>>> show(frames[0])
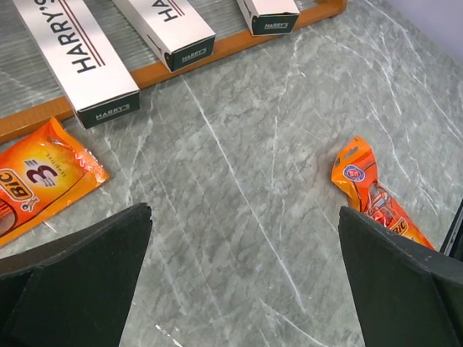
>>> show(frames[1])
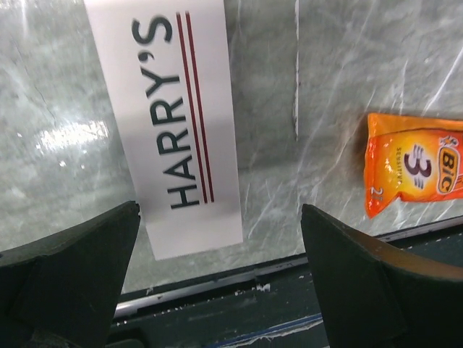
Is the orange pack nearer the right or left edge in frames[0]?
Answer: left
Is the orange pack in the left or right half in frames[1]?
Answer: right
